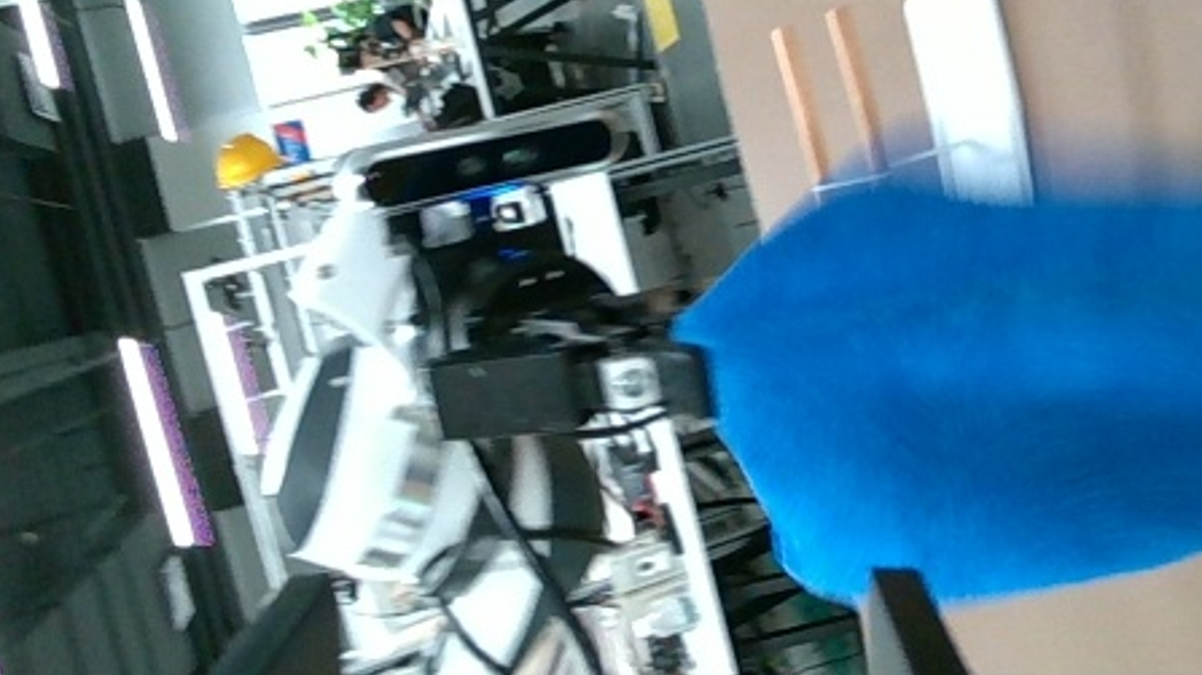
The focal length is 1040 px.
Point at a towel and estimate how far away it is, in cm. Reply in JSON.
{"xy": [1149, 377], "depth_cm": 27.3}
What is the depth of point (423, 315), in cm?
42.3
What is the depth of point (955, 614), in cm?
103.8
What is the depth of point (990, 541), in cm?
26.8
